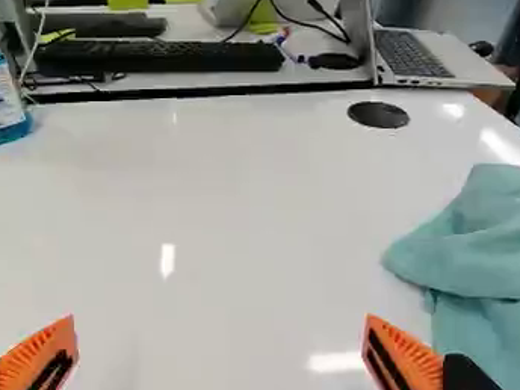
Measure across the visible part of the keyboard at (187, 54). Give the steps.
True size: about 44.3 cm
Edge pixels: (35, 58), (280, 52)
Apparent size = sqrt((280 - 35)^2 + (58 - 52)^2) = 245 px
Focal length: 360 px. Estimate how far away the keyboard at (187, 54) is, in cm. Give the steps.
Distance = focal length * true size / apparent size = 360 * 44.3 / 245 = 65.1 cm
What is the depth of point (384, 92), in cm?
61.0
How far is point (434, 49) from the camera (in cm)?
71.6
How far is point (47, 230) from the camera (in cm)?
36.1
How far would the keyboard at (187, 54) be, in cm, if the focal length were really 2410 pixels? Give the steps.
Distance = focal length * true size / apparent size = 2410 * 44.3 / 245 = 435.8 cm
